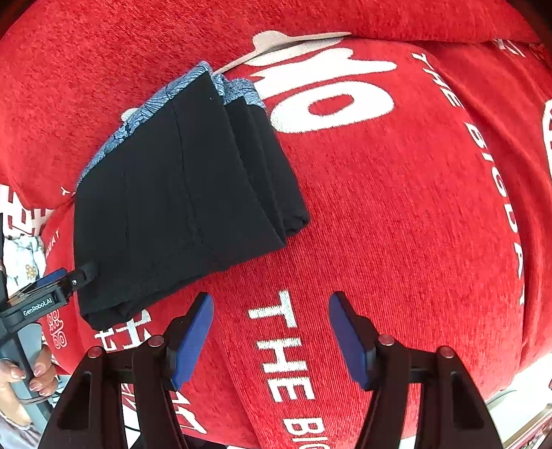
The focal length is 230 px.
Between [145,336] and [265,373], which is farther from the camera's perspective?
[145,336]

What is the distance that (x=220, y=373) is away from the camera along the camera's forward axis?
0.181m

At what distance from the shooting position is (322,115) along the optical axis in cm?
19.2

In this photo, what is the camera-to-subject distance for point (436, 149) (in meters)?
0.158

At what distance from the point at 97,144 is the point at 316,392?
0.419 metres

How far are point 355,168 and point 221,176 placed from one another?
0.107 meters

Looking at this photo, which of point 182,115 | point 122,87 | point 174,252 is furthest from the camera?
point 122,87

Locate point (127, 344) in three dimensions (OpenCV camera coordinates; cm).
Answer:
(-20.6, 16.3, 22.9)

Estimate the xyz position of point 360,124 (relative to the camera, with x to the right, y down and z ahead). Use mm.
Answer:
(76, -91, 180)

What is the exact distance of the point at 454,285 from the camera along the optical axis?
0.134 metres

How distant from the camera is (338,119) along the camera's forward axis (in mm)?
186

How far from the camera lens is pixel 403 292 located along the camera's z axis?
0.146 metres

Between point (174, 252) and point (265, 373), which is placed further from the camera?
point (265, 373)

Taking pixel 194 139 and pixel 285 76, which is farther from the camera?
pixel 285 76

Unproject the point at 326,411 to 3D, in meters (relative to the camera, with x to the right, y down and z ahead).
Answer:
(0.048, 0.170, 0.149)

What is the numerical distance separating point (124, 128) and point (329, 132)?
211 mm

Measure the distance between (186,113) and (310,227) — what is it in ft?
0.455

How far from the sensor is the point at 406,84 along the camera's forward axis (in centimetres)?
17.7

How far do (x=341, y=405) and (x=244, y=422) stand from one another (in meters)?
0.110

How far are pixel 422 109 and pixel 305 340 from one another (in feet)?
0.794

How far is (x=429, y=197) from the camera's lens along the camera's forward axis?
0.152 metres

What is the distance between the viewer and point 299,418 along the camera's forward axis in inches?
6.12

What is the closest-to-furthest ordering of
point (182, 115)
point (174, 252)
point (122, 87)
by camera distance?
point (174, 252) < point (182, 115) < point (122, 87)
